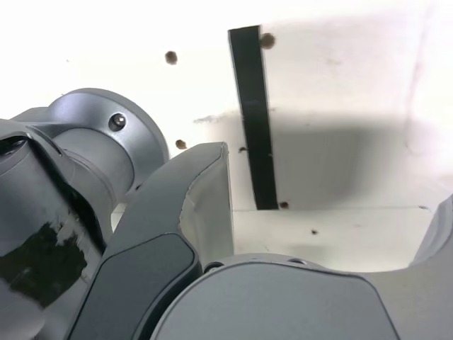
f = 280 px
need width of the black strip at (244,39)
18 millimeters
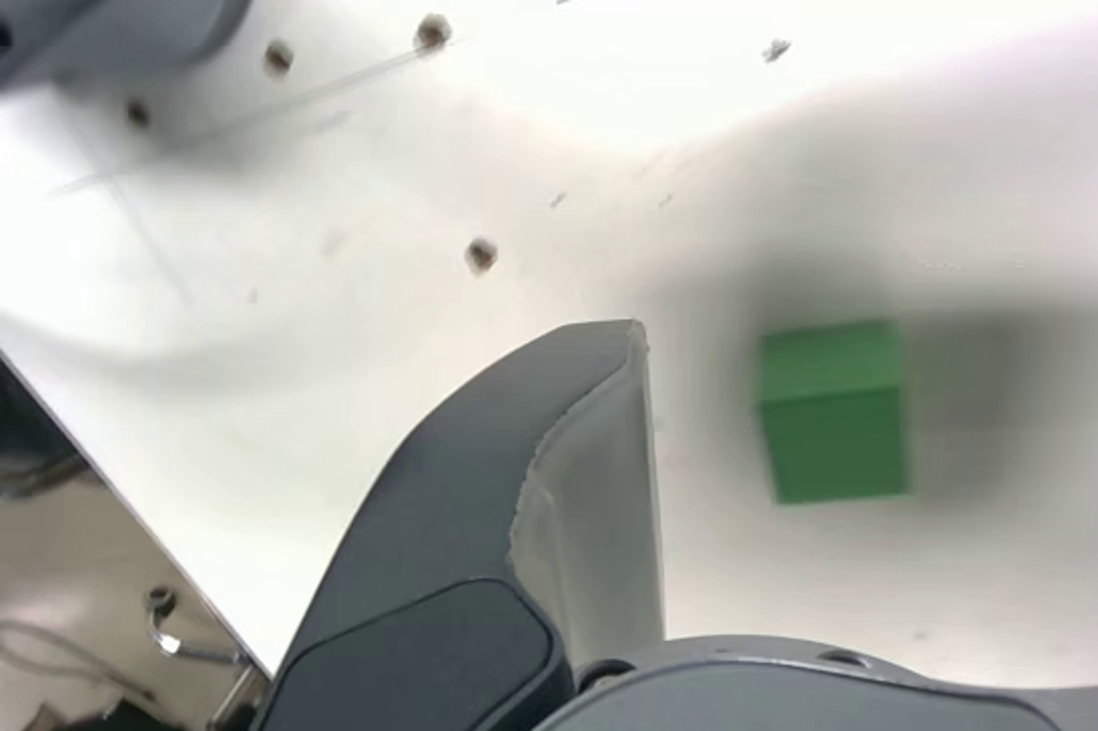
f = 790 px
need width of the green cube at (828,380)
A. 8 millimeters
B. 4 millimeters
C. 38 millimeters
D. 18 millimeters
C.
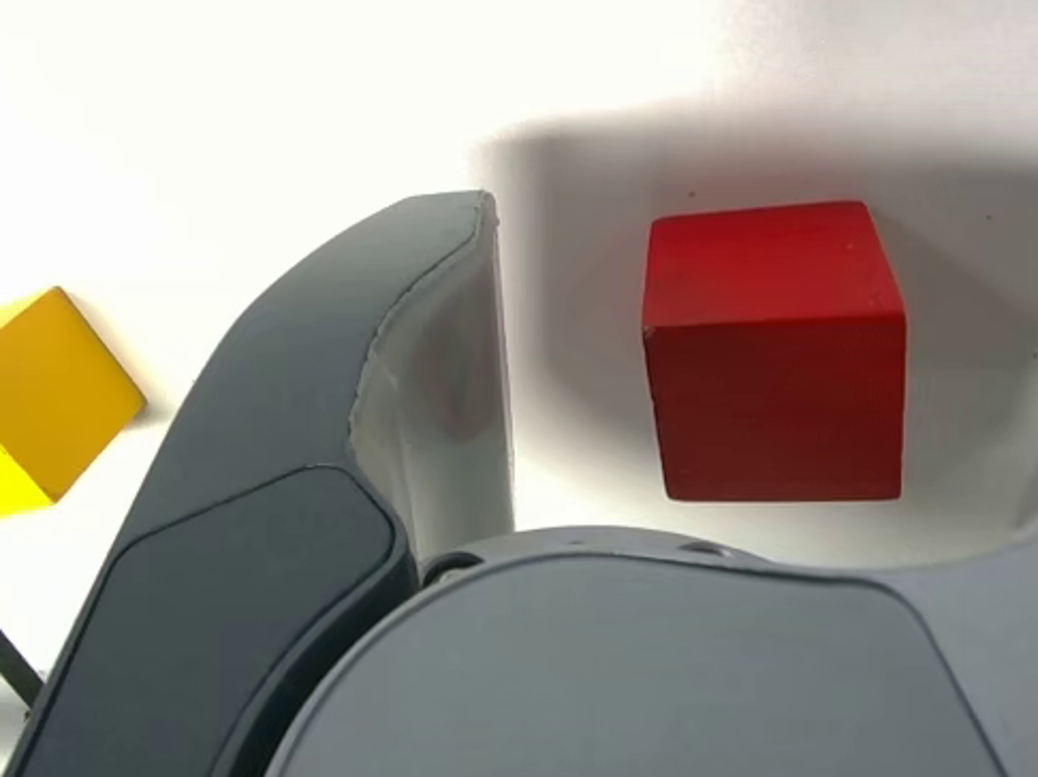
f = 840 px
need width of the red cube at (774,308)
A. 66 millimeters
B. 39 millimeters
B.
